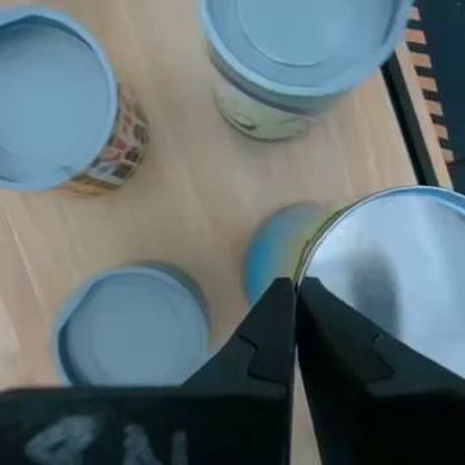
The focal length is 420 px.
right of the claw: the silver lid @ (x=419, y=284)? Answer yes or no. yes
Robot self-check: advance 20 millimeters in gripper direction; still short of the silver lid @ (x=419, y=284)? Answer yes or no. no
